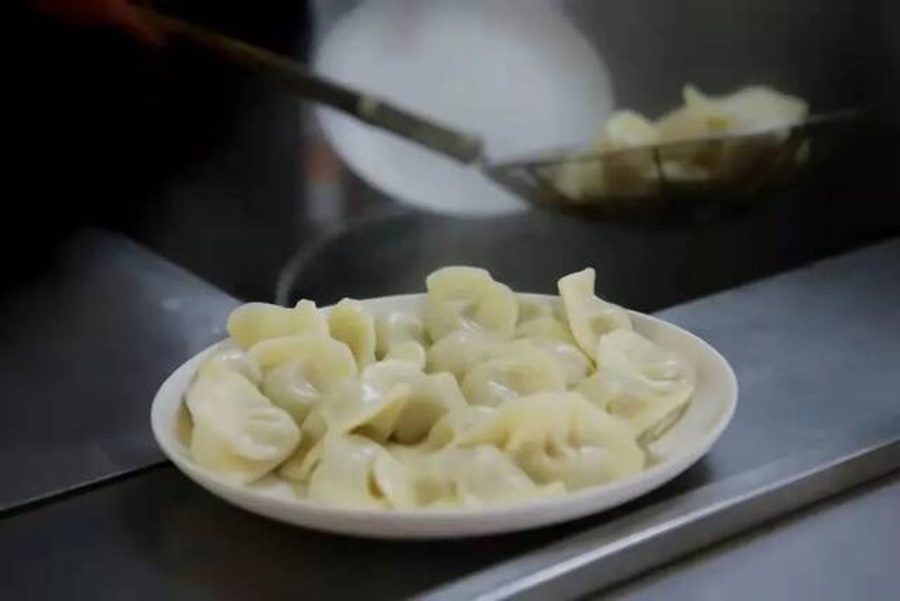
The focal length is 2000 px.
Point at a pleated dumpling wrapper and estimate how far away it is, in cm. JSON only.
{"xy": [238, 428], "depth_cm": 83.3}
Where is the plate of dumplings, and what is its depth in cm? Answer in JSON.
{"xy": [442, 410], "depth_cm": 86.1}
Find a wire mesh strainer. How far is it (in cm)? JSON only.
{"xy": [574, 172], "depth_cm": 116.7}
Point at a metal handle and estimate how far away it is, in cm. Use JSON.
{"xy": [324, 90], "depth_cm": 115.9}
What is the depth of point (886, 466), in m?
0.90
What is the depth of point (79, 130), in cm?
111.8
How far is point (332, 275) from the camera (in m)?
1.17
